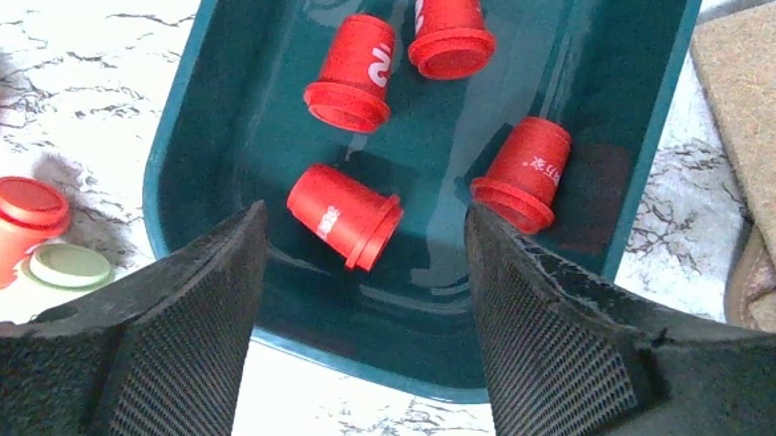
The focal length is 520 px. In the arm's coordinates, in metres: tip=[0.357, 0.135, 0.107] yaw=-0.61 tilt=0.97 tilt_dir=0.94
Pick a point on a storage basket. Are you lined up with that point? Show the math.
Storage basket: pixel (213, 61)
Going straight down, the gripper lands at: (357, 216)
Offset right in the image ≈ -0.052 m
Offset up in the image ≈ 0.057 m
Image right, in the arm's axes = (cos(yaw), sin(yaw)) = (cos(-0.61), sin(-0.61)) = (0.820, -0.573)
Image up, in the arm's axes = (-sin(yaw), cos(yaw)) = (0.573, 0.820)
Move = offset right × image right + offset up × image up = -0.052 × (0.820, -0.573) + 0.057 × (0.573, 0.820) = (-0.010, 0.077) m
Goal = tip + move = (0.357, 0.135) + (-0.010, 0.077) = (0.347, 0.212) m
Length of the move = √((-0.010)² + 0.077²) = 0.078 m
Lined up (within 0.02 m)? 0.078 ≥ 0.02, so no
